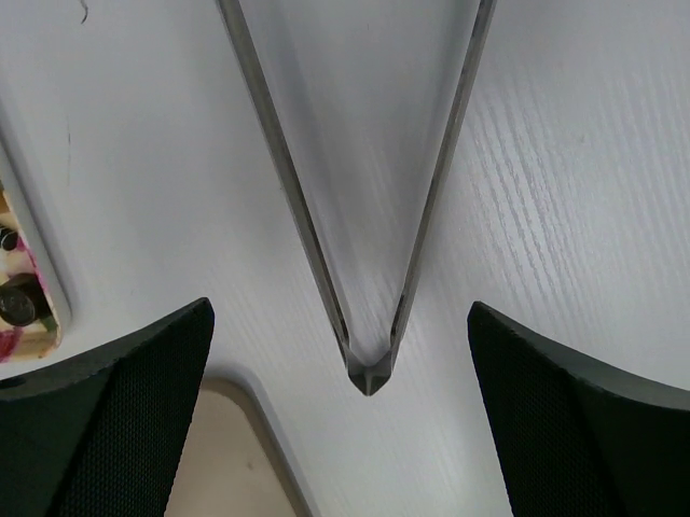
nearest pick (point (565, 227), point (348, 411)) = point (565, 227)
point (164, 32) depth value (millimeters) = 184
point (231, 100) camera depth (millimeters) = 191
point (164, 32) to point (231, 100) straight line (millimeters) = 40
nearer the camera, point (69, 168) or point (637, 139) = point (637, 139)
